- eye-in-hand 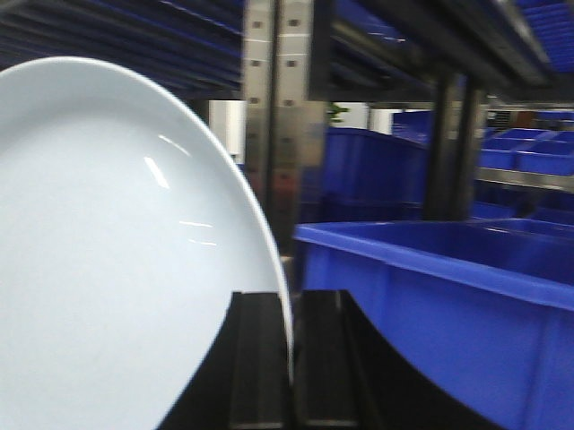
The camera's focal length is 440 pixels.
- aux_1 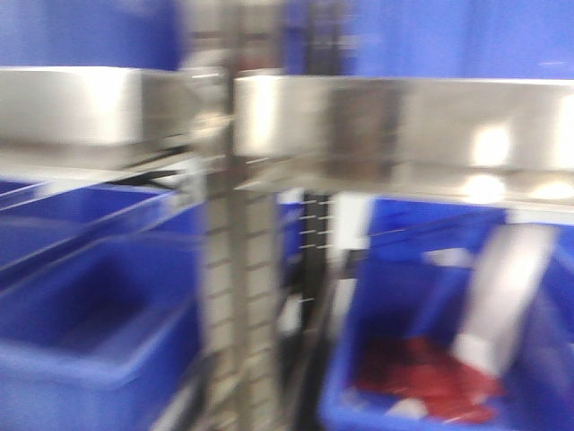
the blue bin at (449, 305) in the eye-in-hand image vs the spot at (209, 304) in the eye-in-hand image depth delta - 204 millimetres
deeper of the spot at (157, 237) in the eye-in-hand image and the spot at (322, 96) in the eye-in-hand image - The spot at (322, 96) in the eye-in-hand image
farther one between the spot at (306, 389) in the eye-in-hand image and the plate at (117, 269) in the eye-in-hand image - The plate at (117, 269) in the eye-in-hand image
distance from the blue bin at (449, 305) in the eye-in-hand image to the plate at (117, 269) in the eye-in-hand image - 284 millimetres
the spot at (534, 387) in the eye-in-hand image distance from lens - 312 millimetres
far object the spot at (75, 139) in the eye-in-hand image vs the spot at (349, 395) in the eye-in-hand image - The spot at (75, 139) in the eye-in-hand image
